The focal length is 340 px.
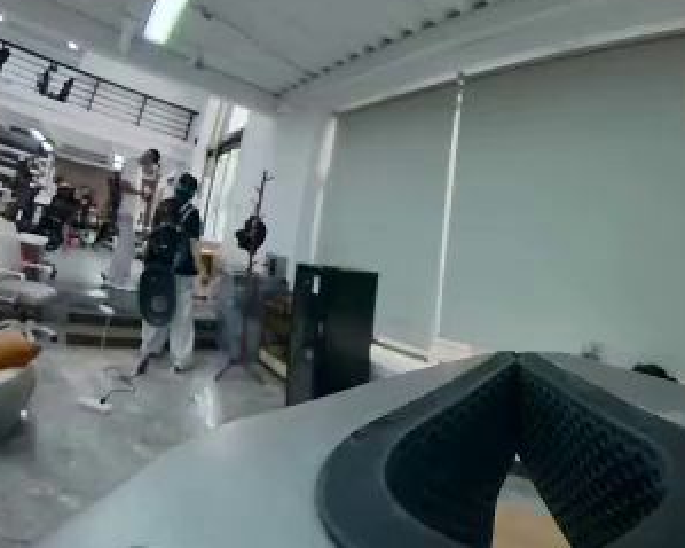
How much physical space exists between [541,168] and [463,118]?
77.5 cm

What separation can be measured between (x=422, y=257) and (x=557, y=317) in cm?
108.8

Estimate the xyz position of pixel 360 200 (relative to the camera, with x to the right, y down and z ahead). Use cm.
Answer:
(14.2, -64.2, 315.5)

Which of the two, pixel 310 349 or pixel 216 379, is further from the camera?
pixel 216 379

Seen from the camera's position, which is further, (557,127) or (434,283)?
(434,283)

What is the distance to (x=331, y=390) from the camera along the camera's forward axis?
224.3 cm

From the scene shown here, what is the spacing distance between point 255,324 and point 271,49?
8.267ft

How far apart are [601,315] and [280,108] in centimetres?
418.0

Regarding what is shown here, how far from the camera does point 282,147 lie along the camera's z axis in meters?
4.13

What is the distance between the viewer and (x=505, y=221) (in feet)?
6.32

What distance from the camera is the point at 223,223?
5.74 m

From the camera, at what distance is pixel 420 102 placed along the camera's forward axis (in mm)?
2580

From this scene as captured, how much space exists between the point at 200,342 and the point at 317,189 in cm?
193.1

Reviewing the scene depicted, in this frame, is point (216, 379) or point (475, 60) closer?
point (475, 60)

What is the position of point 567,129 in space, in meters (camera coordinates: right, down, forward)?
(1.222, -0.802, 1.552)

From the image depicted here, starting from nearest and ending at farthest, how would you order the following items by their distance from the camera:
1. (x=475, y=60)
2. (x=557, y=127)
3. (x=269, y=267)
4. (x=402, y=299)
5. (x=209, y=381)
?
(x=557, y=127), (x=475, y=60), (x=402, y=299), (x=209, y=381), (x=269, y=267)

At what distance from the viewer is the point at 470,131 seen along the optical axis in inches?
84.39

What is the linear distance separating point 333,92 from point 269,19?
40.57 inches

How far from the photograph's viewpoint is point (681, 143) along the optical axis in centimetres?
102.6

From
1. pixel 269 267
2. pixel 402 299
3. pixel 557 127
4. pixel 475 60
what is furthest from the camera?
pixel 269 267

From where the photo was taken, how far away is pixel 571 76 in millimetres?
1496

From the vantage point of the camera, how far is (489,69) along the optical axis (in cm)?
197.9

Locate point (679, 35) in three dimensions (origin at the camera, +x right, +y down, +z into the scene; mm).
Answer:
(1657, -1228, 919)
